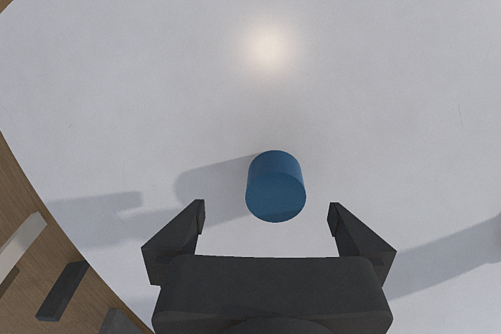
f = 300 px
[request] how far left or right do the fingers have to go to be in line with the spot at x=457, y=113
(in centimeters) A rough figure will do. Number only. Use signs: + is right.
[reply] +13
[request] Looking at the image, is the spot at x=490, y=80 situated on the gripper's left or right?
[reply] right
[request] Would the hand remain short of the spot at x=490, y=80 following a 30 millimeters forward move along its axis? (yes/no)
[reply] no
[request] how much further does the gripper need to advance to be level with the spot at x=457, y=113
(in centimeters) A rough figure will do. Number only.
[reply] 2
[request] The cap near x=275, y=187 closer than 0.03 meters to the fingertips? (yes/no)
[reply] yes
